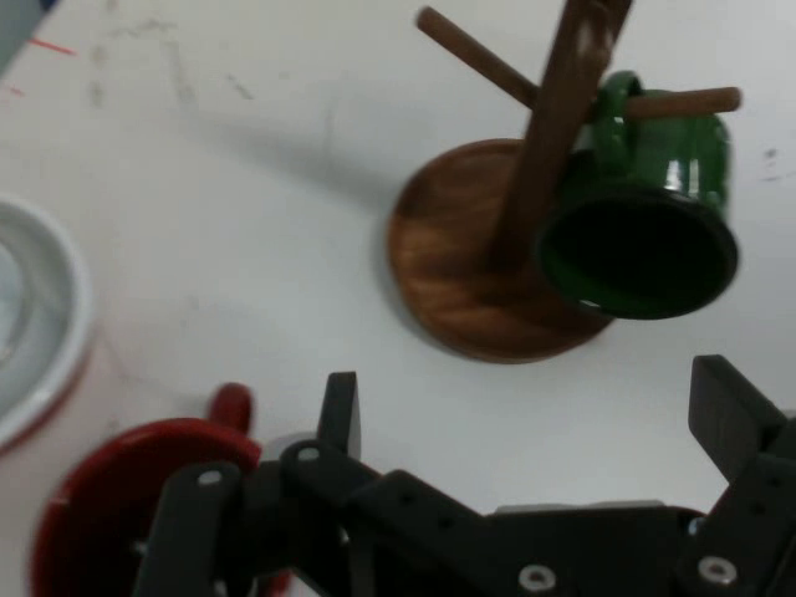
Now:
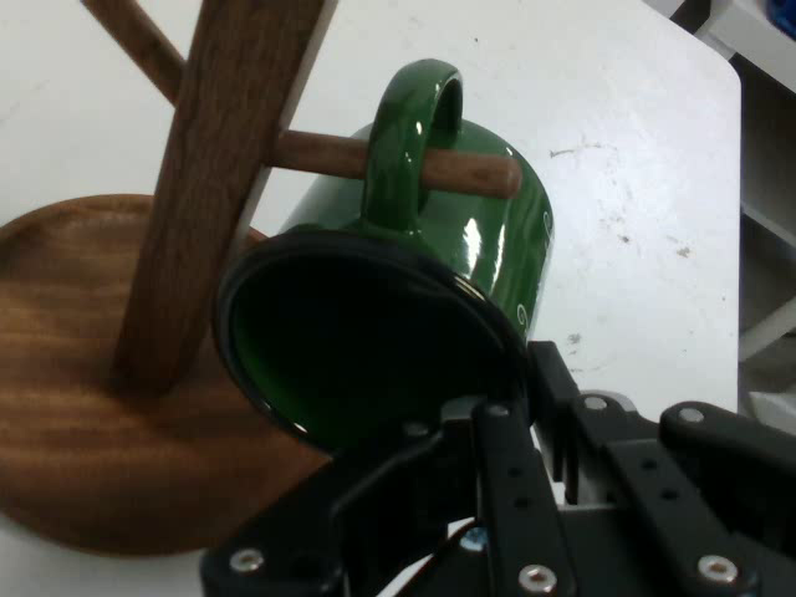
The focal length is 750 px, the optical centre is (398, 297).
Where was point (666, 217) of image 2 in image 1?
out of view
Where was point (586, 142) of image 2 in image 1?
out of view
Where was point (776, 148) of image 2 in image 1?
out of view
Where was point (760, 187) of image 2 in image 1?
out of view
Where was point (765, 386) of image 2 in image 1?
out of view
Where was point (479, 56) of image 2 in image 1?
out of view
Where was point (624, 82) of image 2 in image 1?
out of view
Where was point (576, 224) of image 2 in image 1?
[766, 57]
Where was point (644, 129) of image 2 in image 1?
out of view
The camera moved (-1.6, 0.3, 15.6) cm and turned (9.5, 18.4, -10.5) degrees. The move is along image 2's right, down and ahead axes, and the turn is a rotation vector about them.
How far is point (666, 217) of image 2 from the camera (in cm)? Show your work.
Match in image 1: out of view, so can't triangulate
Depth by eye: about 50.3 cm
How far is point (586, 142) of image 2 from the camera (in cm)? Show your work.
Match in image 1: out of view, so can't triangulate
Depth by eye: about 51.2 cm
